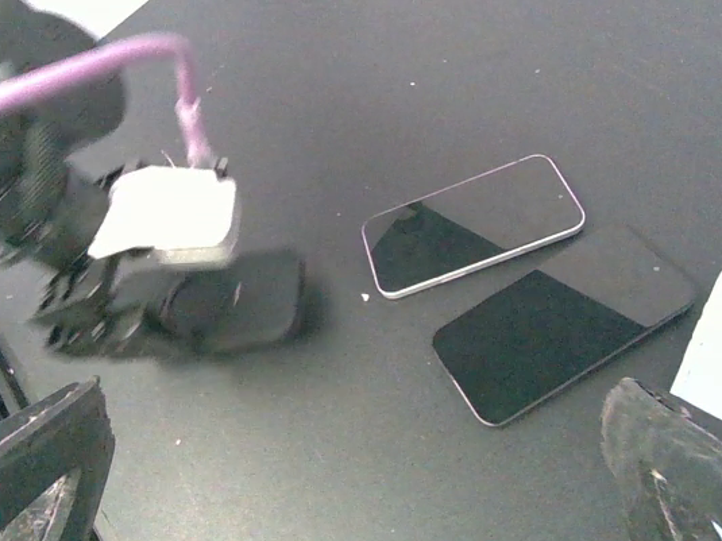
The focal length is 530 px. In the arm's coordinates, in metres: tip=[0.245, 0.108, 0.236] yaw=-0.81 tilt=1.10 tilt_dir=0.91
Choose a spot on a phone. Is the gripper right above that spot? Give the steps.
Phone: pixel (516, 209)
Where the gripper would land: (475, 538)
Error right in the image ≈ 0.055 m
Error up in the image ≈ 0.198 m
Image right, in the arm's axes = (cos(yaw), sin(yaw)) = (cos(-0.81), sin(-0.81)) = (0.689, -0.724)
Image up, in the arm's axes = (-sin(yaw), cos(yaw)) = (0.724, 0.689)
Move = error right · image right + error up · image up = 0.055 · (0.689, -0.724) + 0.198 · (0.724, 0.689) = (0.181, 0.097) m
Goal = tip + move = (0.245, 0.108) + (0.181, 0.097) = (0.426, 0.205) m
Length of the move = √(0.181² + 0.097²) = 0.205 m
Lined up (within 0.02 m)? 0.205 ≥ 0.02, so no
